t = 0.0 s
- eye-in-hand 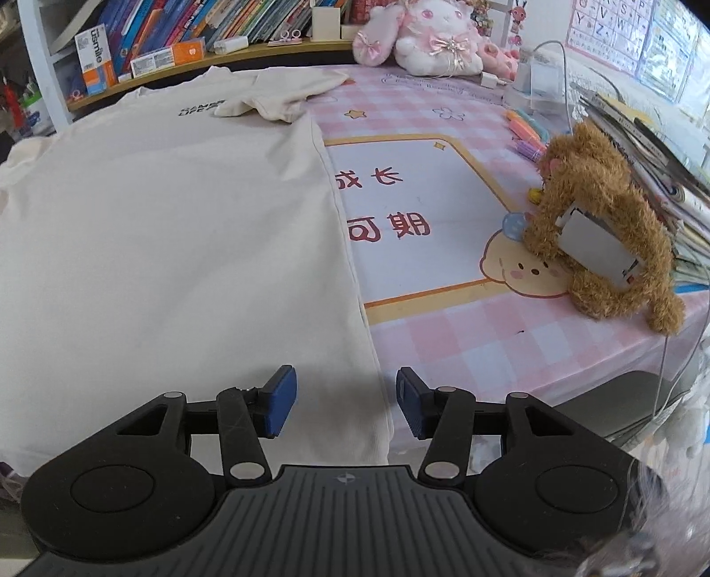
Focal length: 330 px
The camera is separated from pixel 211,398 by 157 millimetres.
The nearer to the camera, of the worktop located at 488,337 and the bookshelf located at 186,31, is the worktop.
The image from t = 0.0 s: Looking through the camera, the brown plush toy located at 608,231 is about 167 millimetres away.
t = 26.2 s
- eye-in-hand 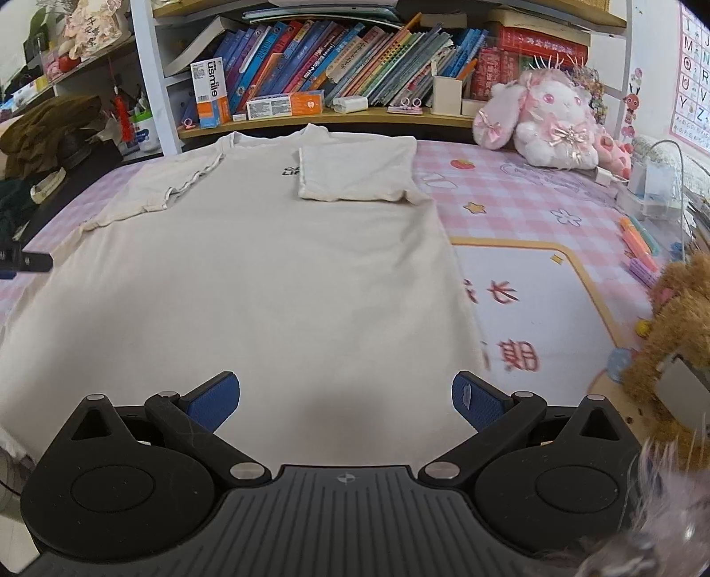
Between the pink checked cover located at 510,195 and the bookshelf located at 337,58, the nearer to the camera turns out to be the pink checked cover.
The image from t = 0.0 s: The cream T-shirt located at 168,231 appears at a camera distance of 228 millimetres.
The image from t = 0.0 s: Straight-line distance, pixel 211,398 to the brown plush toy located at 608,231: 264 millimetres.
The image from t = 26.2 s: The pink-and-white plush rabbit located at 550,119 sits 389 millimetres from the camera.
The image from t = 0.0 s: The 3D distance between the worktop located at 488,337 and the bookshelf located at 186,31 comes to 700 millimetres.
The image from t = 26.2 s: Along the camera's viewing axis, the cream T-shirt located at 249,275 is 274 millimetres out.
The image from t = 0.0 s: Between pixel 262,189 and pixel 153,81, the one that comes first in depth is pixel 262,189.
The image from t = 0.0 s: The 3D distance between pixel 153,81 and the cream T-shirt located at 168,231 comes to 483 millimetres.
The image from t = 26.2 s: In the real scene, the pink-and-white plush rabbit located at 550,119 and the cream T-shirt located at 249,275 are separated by 491 millimetres, point to point.
